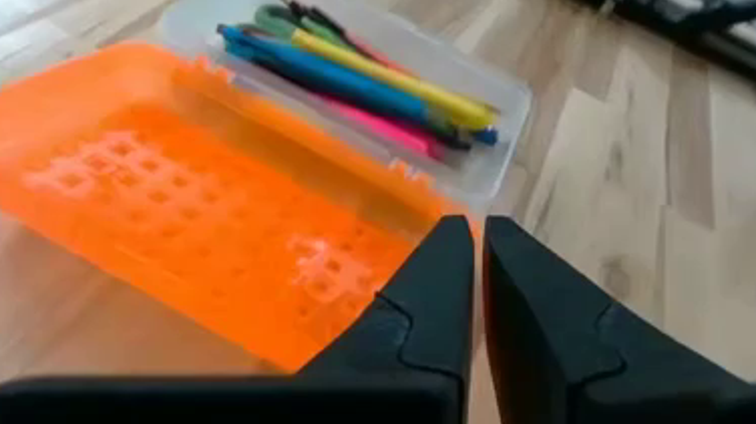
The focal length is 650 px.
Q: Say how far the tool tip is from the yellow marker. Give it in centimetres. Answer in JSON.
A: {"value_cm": 32.5}
